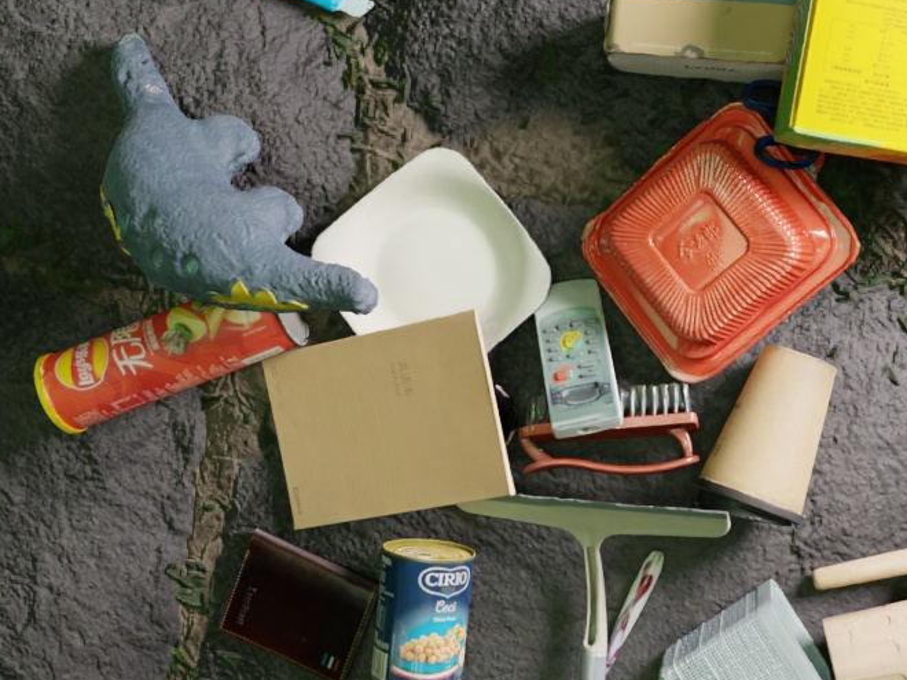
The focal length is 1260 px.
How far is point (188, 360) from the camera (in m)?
1.008
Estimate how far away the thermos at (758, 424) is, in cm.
99.3
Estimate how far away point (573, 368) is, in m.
0.995
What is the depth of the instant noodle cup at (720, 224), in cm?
98.4
